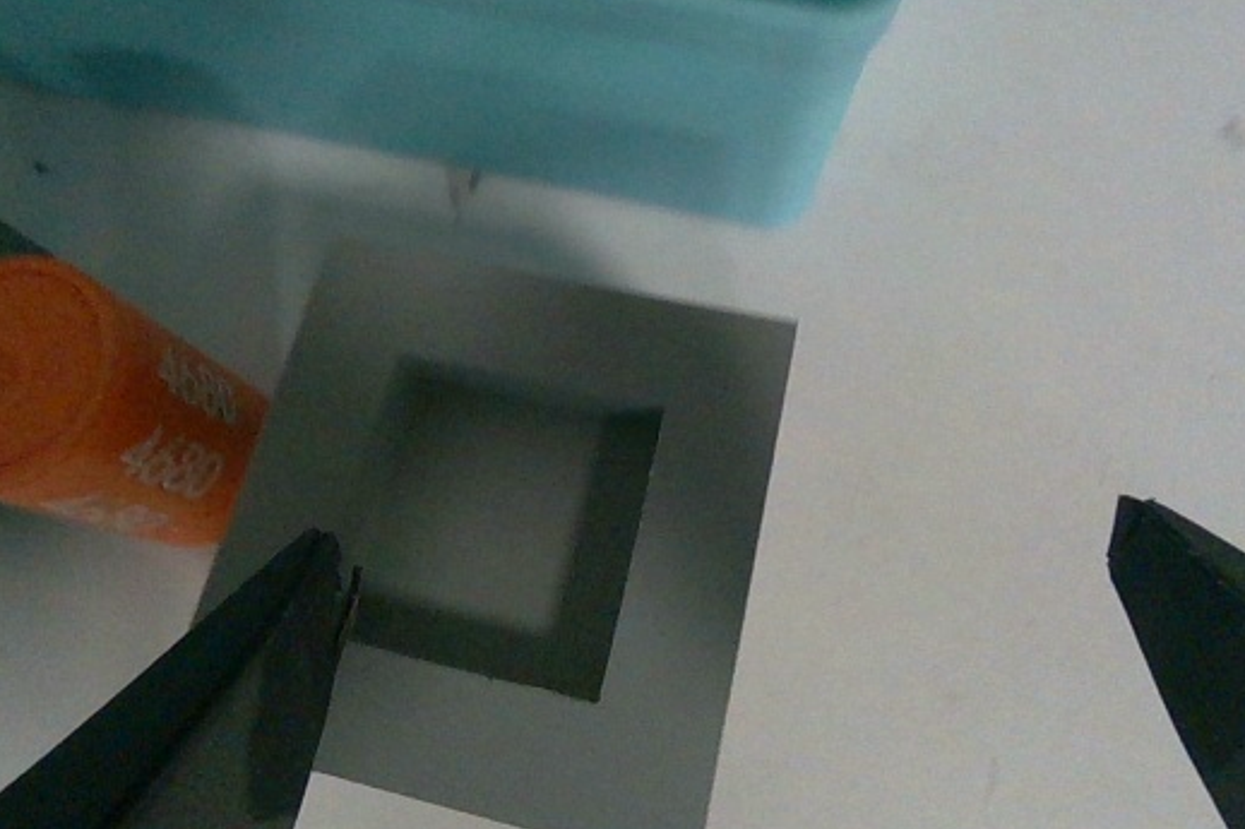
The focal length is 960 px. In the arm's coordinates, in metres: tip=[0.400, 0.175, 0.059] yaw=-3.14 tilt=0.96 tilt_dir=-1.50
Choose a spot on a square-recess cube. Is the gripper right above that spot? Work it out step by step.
Square-recess cube: pixel (695, 457)
Going straight down, the gripper lands at: (687, 609)
Gap right in the image ≈ 0.002 m
Gap up in the image ≈ 0.024 m
Image right, in the arm's axes = (cos(yaw), sin(yaw)) = (cos(-3.14), sin(-3.14)) = (-1.000, -0.002)
Image up, in the arm's axes = (-sin(yaw), cos(yaw)) = (0.002, -1.000)
Move = gap right × image right + gap up × image up = 0.002 × (-1.000, -0.002) + 0.024 × (0.002, -1.000) = (-0.002, -0.024) m
Target = tip + move = (0.400, 0.175) + (-0.002, -0.024) = (0.398, 0.151) m
Distance to move = √((-0.002)² + (-0.024)²) = 0.024 m
Lined up (within 0.02 m)? 0.024 ≥ 0.02, so no
